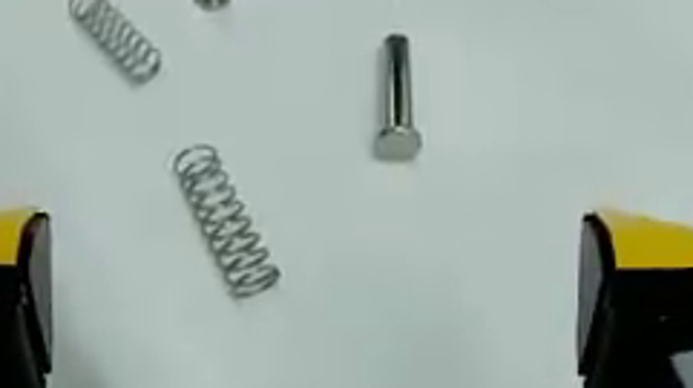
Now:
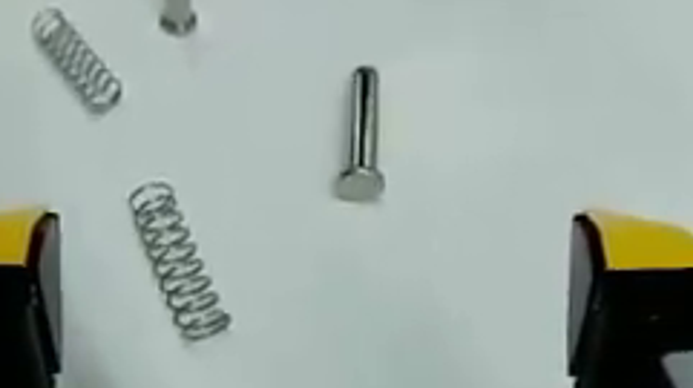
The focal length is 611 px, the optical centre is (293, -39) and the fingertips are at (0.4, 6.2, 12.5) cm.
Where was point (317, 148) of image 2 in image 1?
[354, 110]
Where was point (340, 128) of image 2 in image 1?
[375, 91]
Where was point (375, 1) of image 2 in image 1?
out of view
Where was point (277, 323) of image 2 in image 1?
[318, 284]
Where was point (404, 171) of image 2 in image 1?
[436, 132]
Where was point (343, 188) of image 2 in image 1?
[381, 147]
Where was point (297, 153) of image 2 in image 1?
[335, 115]
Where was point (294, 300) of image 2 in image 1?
[334, 260]
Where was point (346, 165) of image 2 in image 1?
[383, 125]
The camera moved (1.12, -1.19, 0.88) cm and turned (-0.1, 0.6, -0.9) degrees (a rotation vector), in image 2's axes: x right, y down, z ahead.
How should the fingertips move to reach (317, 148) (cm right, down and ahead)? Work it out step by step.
Same point in image 1: (354, 110)
Lens distortion: small
With the camera's turn undone = (354, 110) rotated by (0.1, -0.6, 0.9) degrees = (345, 110)
Disparity in y = 110 − 148 = -38 px
Pixels from centre = 110 − (-39) = 149 px
Depth = (focal length × move down − pixels from centre × move ahead) / disparity = (611 × (-1.19) − 149 × 0.88) / (-38) = (-727.09 − 131.12) / (-38) = -858.21 / (-38) = 22.6 cm
Right of the camera ≈ 0.9 cm
Down from the camera ≈ 7.1 cm
Offset = (right, down, depth) − fingertips = (0.9, 7.1, 22.6) − (0.4, 6.2, 12.5) = (0.5, 0.9, 10.1) cm
Between the fingers? no
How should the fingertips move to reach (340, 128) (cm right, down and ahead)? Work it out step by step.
Same point in image 1: (375, 91)
Lens distortion: small
With the camera's turn undone = (375, 91) rotated by (0.1, -0.6, 0.9) degrees = (366, 91)
Disparity in y = 91 − 128 = -37 px
Pixels from centre = 91 − (-39) = 130 px
Depth = (focal length × move down − pixels from centre × move ahead) / disparity = (611 × (-1.19) − 130 × 0.88) / (-37) = (-727.09 − 114.4) / (-37) = -841.49 / (-37) = 22.7 cm
Right of the camera ≈ 1.8 cm
Down from the camera ≈ 6.4 cm
Offset = (right, down, depth) − fingertips = (1.8, 6.4, 22.7) − (0.4, 6.2, 12.5) = (1.4, 0.2, 10.2) cm
Between the fingers? no
